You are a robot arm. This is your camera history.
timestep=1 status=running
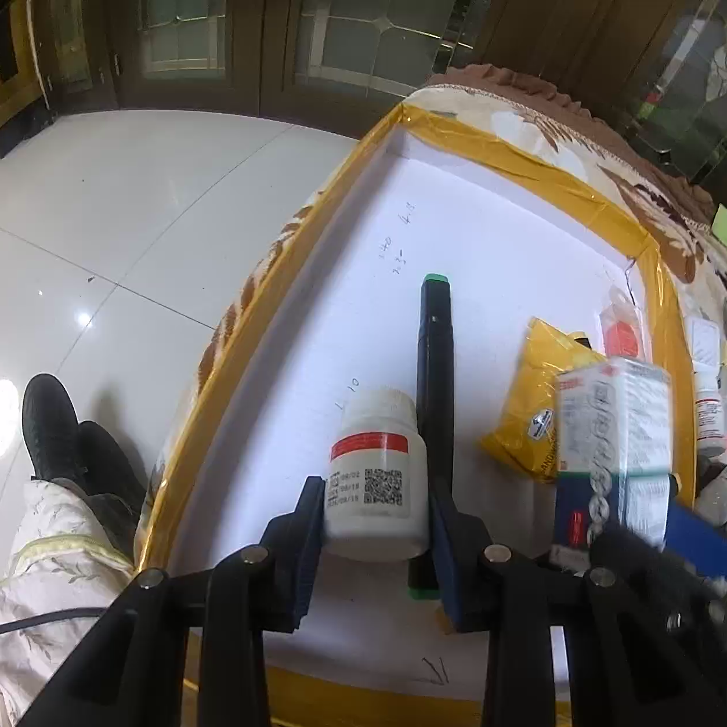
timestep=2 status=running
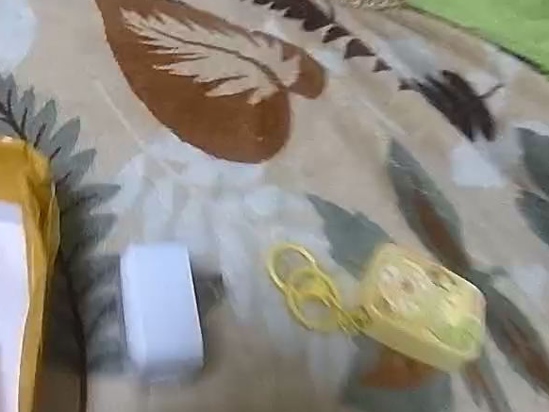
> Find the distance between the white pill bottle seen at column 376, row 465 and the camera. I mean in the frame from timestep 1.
0.106 m.
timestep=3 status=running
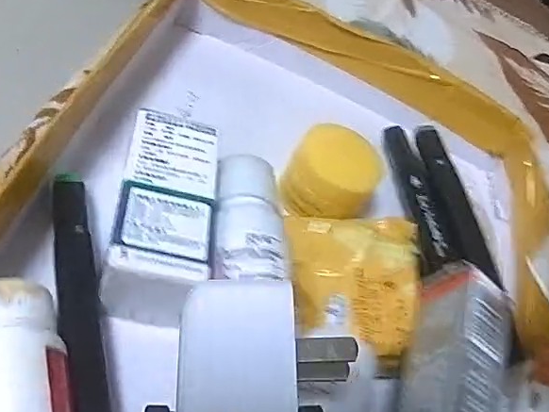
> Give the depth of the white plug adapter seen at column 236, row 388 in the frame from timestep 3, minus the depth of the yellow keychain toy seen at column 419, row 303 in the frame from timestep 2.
-0.145 m.
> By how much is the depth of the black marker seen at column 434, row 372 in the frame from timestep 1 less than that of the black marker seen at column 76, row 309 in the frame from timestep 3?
0.043 m.
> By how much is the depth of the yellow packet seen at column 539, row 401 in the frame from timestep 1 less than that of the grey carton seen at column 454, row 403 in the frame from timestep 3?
0.029 m.
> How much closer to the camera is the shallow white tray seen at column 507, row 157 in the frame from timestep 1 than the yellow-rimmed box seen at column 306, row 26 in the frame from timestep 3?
0.106 m.
